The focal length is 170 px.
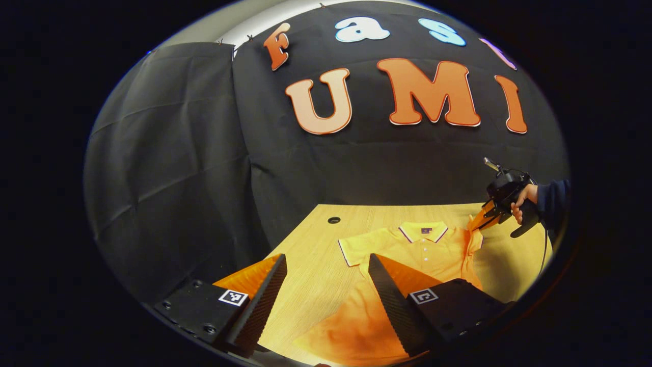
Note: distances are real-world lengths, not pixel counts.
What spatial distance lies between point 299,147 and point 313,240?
49.2 cm

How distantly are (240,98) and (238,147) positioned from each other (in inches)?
14.64

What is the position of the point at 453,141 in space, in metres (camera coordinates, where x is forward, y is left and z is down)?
(0.480, -0.517, -0.215)

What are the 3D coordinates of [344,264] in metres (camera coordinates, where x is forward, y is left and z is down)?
(0.429, -0.058, 0.253)

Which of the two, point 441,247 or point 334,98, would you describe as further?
point 334,98

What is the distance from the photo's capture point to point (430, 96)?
42.8cm

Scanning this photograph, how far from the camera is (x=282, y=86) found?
2.138 ft

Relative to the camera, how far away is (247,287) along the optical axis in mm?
83

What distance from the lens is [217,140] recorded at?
683 mm

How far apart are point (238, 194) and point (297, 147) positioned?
0.421 meters

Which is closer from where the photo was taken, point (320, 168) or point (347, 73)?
point (347, 73)

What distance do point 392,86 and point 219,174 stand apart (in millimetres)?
898

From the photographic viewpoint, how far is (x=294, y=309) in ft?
0.956

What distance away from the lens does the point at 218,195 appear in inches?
27.10

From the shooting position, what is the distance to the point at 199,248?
565 mm

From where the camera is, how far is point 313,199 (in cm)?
85.5

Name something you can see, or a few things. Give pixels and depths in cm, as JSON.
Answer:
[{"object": "orange polo shirt", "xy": [423, 252], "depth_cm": 38.2}, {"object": "wooden table", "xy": [316, 276], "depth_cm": 40.2}]

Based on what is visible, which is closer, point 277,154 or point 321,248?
point 321,248
